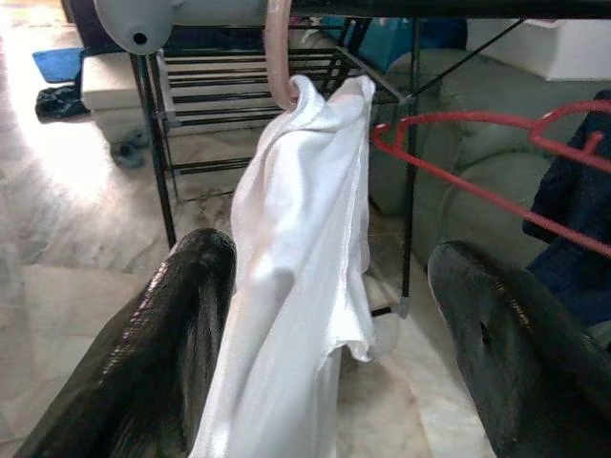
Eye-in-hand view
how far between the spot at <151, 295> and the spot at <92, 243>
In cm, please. About 119.0 cm.
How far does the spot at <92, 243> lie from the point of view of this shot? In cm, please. About 109.9 cm.
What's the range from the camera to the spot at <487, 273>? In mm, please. About 76 mm.
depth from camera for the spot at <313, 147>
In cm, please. About 23.3 cm.
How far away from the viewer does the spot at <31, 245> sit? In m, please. About 1.070 m.
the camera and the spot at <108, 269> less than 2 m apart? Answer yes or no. Yes.
